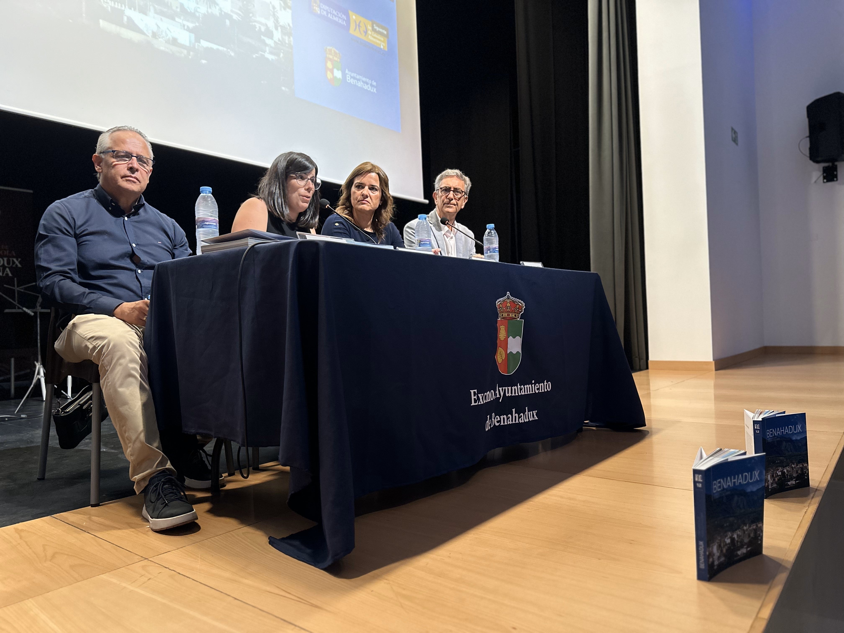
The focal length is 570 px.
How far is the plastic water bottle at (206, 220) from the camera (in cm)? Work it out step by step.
Opposite edges: (200, 188), (201, 253)
True size ≈ 20.5 cm
Apparent size = sqrt((201 - 200)^2 + (253 - 188)^2) = 65 px
Distance = focal length * true size / apparent size = 570 * 20.5 / 65 = 179.8 cm
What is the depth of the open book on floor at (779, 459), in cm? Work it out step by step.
Opposite edges: (766, 410), (766, 497)
True size ≈ 20.4 cm
Apparent size = 497 - 410 = 87 px
Distance = focal length * true size / apparent size = 570 * 20.4 / 87 = 133.7 cm
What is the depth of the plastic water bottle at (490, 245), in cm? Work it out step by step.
Opposite edges: (490, 223), (491, 260)
True size ≈ 14.7 cm
Apparent size = sqrt((491 - 490)^2 + (260 - 223)^2) = 37 px
Distance = focal length * true size / apparent size = 570 * 14.7 / 37 = 226.5 cm
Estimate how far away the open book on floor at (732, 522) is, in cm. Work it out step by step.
Opposite edges: (720, 447), (720, 572)
True size ≈ 21.0 cm
Apparent size = 572 - 447 = 125 px
Distance = focal length * true size / apparent size = 570 * 21.0 / 125 = 95.8 cm
